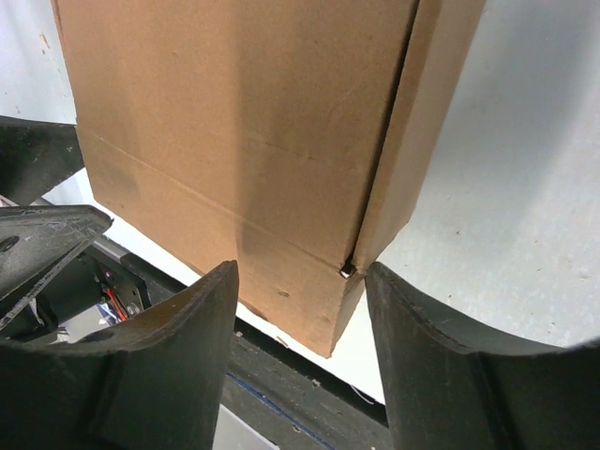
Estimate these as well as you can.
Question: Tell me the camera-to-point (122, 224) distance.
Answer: approximately 369 mm

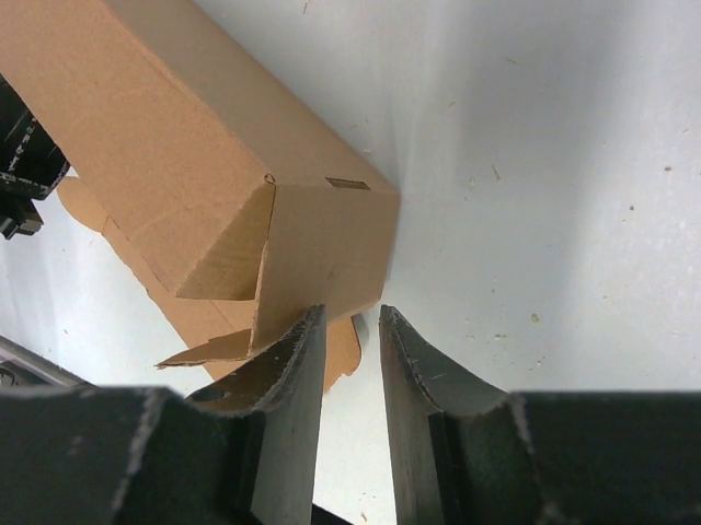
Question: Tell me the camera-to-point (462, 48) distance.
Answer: approximately 170 mm

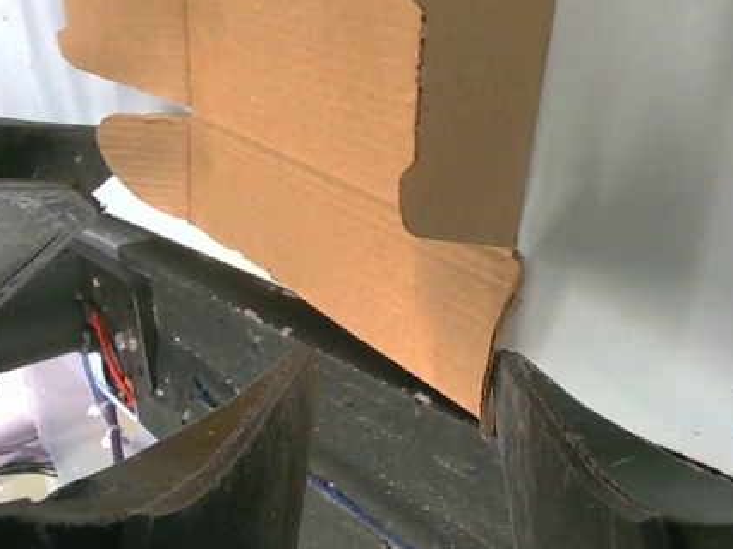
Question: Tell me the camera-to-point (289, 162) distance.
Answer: approximately 236 mm

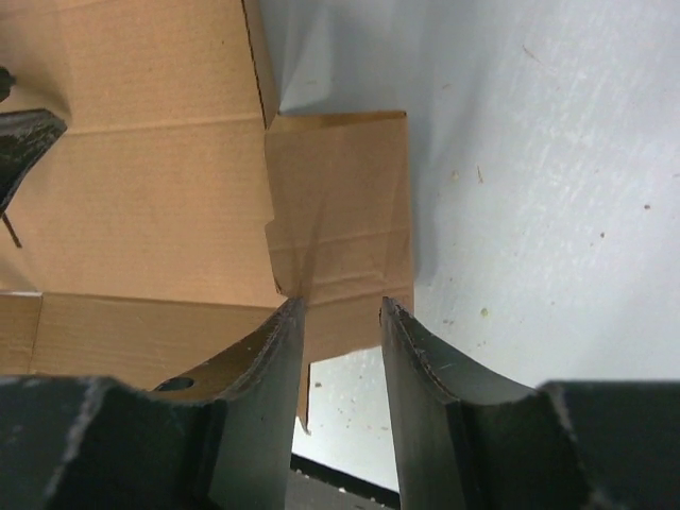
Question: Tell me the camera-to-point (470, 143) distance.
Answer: approximately 148 mm

